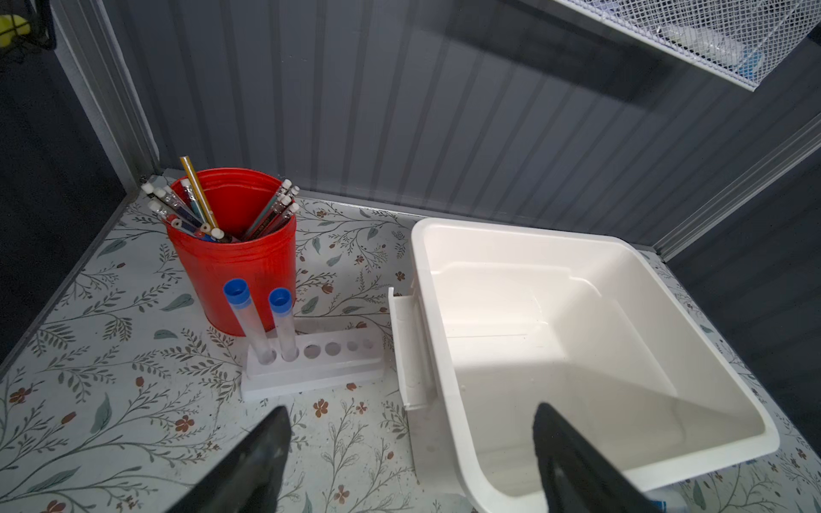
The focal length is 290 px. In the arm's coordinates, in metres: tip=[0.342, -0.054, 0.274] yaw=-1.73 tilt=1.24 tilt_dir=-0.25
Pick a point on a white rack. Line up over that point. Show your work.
White rack: pixel (310, 360)
Spot straight below the gripper: (338, 509)
Offset right in the picture ≈ -0.051 m
Offset up in the picture ≈ 0.109 m
Picture right, in the arm's axes = (cos(yaw), sin(yaw)) = (cos(-1.73), sin(-1.73)) = (-0.159, -0.987)
Picture up, in the arm's axes = (-sin(yaw), cos(yaw)) = (0.987, -0.159)
Move = offset right * picture right + offset up * picture up = -0.051 * (-0.159, -0.987) + 0.109 * (0.987, -0.159) = (0.116, 0.033) m
Target = tip + move = (0.342, -0.054) + (0.116, 0.033) = (0.458, -0.021) m
Length of the move = sqrt(0.116^2 + 0.033^2) = 0.121 m
Lined up before moving (within 0.02 m)? 0.121 >= 0.02, so no
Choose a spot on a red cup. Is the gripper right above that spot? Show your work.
Red cup: pixel (235, 261)
Spot straight below the gripper: (338, 509)
Offset right in the picture ≈ -0.126 m
Offset up in the picture ≈ 0.145 m
Picture right, in the arm's axes = (cos(yaw), sin(yaw)) = (cos(-1.73), sin(-1.73)) = (-0.159, -0.987)
Picture up, in the arm's axes = (-sin(yaw), cos(yaw)) = (0.987, -0.159)
Move = offset right * picture right + offset up * picture up = -0.126 * (-0.159, -0.987) + 0.145 * (0.987, -0.159) = (0.163, 0.101) m
Target = tip + move = (0.342, -0.054) + (0.163, 0.101) = (0.505, 0.047) m
Length of the move = sqrt(0.163^2 + 0.101^2) = 0.192 m
Lined up (within 0.02 m)? 0.192 >= 0.02, so no
